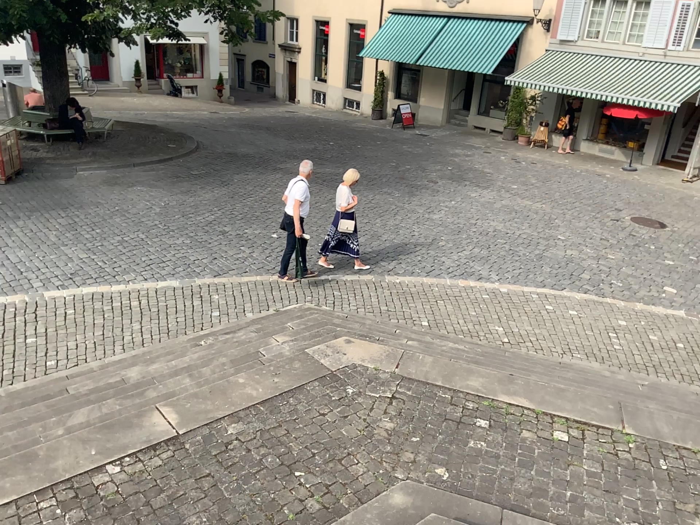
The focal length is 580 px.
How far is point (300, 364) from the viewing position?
4367 mm

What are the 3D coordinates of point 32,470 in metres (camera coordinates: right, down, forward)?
(-1.68, 1.12, 3.14)

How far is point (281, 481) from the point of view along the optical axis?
3.17 metres

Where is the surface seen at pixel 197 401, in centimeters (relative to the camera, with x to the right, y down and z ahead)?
(-98, 92, 386)

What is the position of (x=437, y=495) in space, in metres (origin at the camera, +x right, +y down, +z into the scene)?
(0.48, 1.19, 2.99)

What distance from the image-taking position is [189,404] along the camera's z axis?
3822 millimetres

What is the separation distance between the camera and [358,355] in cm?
447

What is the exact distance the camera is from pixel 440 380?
422 cm

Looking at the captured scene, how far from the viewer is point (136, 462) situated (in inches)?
130

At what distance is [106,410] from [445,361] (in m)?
2.45

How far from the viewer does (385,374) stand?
4238 millimetres

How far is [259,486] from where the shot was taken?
3.12m

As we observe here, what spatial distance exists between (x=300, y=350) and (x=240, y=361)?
473 mm

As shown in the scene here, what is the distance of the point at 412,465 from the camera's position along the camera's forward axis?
336cm
